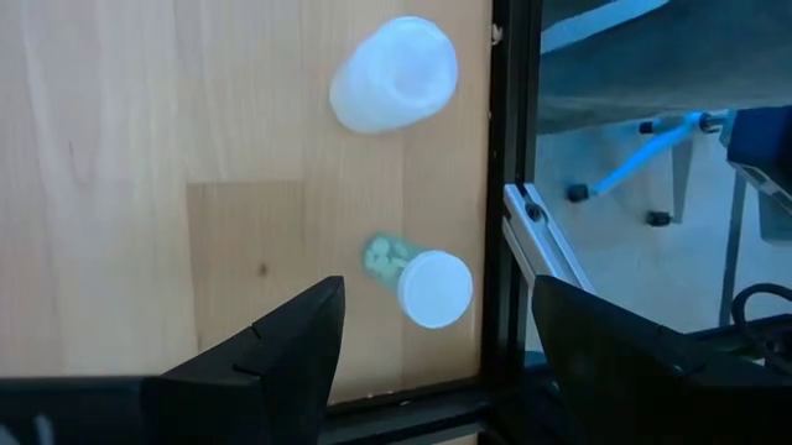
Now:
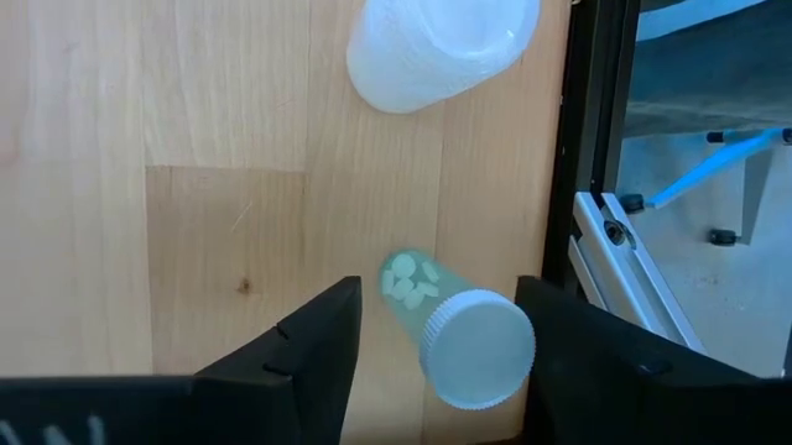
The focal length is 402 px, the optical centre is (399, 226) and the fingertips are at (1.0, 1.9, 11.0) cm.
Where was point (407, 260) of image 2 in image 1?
[383, 242]
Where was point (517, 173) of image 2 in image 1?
[460, 173]
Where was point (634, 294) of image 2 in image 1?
[548, 259]
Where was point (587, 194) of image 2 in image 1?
[512, 185]
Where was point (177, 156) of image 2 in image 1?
[209, 174]
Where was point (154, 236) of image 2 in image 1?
[193, 235]
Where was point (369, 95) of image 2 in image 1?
[347, 123]
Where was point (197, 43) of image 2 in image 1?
[220, 90]
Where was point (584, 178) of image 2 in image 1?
[510, 173]
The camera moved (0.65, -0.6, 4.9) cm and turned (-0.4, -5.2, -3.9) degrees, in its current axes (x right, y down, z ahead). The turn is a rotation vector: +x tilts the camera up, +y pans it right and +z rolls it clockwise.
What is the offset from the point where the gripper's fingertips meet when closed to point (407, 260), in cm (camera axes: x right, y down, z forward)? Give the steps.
Same point in image 1: (383, 242)
Lens distortion: small
With the camera's turn undone = (383, 242) rotated by (0.4, 5.2, 3.9) degrees = (419, 239)
Parallax in y = 239 - 260 = -21 px
Pixels from centre = 239 - 226 = 13 px
Depth = (focal length * move down - pixels from centre * move ahead) / parallax = (402 * (-0.6) - 13 * 4.9) / (-21) = (-241.2 - 63.7) / (-21) = -304.9 / (-21) = 14.5 cm
Right of the camera = (x - centre x) * depth / focal length = (407 - 399) * 14.5 / 402 = 0.3 cm
Down from the camera = (y - centre y) * depth / focal length = (260 - 226) * 14.5 / 402 = 1.2 cm
From the fingertips = (right, down, depth) - fingertips = (0.3, 1.2, 14.5) - (1.0, 1.9, 11.0) = (-0.7, -0.7, 3.5) cm
Between the fingers? no
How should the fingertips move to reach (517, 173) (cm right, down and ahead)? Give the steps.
Same point in image 1: (460, 173)
Lens distortion: small
With the camera's turn undone = (460, 173) rotated by (0.4, 5.2, 3.9) degrees = (502, 175)
Parallax in x = 502 - 517 = -15 px
Pixels from centre = 502 - 399 = 103 px
Depth = (focal length * move right - pixels from centre * move ahead) / parallax = (402 * 0.65 - 103 * 4.9) / (-15) = (261.3 - 504.7) / (-15) = -243.4 / (-15) = 16.2 cm
Right of the camera = (x - centre x) * depth / focal length = (517 - 399) * 16.2 / 402 = 4.8 cm
Down from the camera = (y - centre y) * depth / focal length = (173 - 226) * 16.2 / 402 = -2.1 cm
From the fingertips = (right, down, depth) - fingertips = (4.8, -2.1, 16.2) - (1.0, 1.9, 11.0) = (3.8, -4.0, 5.2) cm
Between the fingers? no
